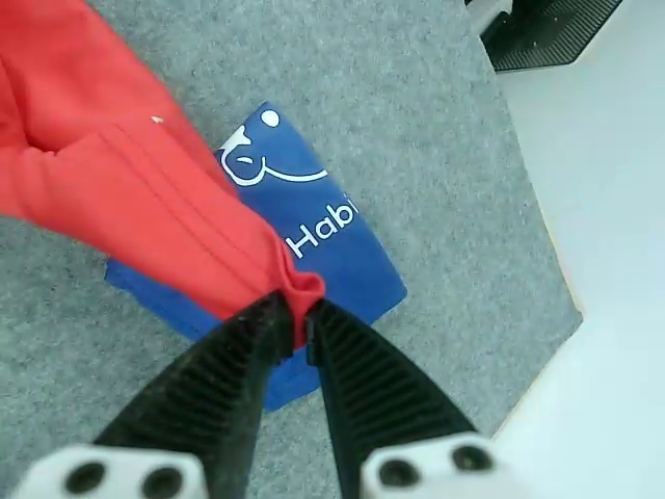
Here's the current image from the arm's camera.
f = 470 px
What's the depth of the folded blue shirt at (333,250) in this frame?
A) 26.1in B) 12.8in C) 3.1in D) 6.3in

B

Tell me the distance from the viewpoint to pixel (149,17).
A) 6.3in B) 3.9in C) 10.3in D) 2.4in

C

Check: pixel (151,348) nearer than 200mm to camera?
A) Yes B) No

B

